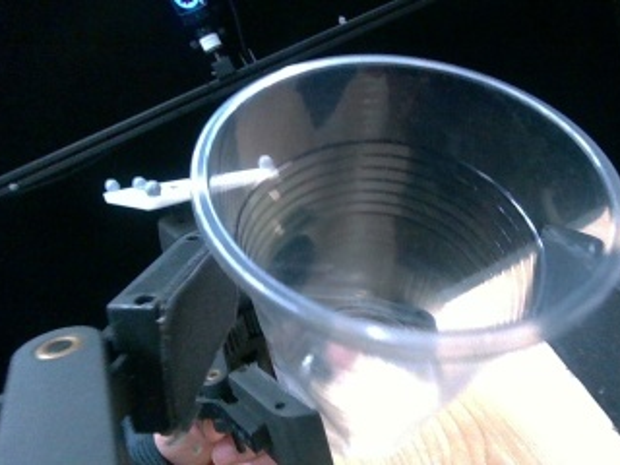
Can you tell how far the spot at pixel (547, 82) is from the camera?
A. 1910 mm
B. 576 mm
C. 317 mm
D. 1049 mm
D. 1049 mm

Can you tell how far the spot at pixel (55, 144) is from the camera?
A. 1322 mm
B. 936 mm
B. 936 mm

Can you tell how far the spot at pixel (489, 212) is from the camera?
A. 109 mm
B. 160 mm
A. 109 mm

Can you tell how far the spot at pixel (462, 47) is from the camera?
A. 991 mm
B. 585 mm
A. 991 mm

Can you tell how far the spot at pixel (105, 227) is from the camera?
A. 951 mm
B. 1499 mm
A. 951 mm

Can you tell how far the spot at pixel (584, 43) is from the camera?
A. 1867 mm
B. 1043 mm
B. 1043 mm

